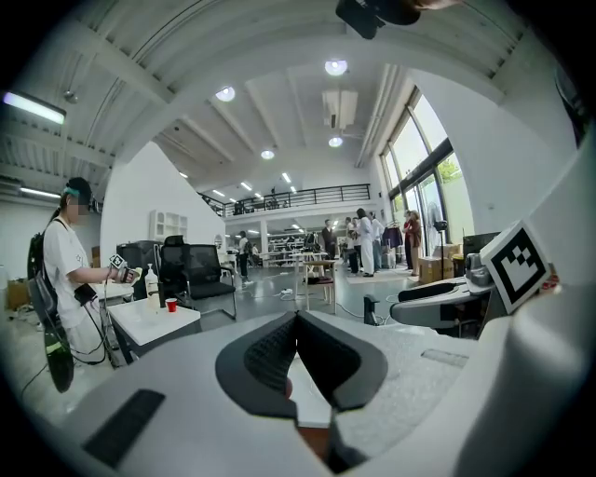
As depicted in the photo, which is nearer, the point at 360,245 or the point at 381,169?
the point at 360,245

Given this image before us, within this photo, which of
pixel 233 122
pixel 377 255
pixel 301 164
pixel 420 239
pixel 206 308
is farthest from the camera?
pixel 301 164

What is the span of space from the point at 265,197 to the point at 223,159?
3.40 meters

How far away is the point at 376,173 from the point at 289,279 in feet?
16.89

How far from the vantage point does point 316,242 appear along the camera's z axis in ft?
8.27

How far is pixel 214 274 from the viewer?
5.598 feet

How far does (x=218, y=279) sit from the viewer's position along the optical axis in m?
1.73

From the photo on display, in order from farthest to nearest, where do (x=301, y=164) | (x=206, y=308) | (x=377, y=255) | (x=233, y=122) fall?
(x=301, y=164) → (x=233, y=122) → (x=377, y=255) → (x=206, y=308)

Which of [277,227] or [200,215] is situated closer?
[200,215]

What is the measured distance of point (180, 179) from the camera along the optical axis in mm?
3158

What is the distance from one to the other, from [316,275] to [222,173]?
316.94 inches

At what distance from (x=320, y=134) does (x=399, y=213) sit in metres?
4.69

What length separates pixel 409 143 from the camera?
9.637ft

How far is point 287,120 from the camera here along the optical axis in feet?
15.71

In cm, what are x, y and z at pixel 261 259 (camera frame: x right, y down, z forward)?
(-163.6, 100.0, 645.3)

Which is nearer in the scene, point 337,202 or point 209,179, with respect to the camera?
point 337,202

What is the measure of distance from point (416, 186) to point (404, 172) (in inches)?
31.76

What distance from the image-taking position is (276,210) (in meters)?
6.36

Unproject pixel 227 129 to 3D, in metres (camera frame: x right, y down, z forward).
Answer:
(-3.018, -4.840, 4.924)

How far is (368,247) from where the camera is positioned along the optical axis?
10.350 ft

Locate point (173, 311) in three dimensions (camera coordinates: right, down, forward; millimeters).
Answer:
(-795, 478, 678)

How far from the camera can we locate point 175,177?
299.8 centimetres

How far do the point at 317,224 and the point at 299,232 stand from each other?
36.66 inches
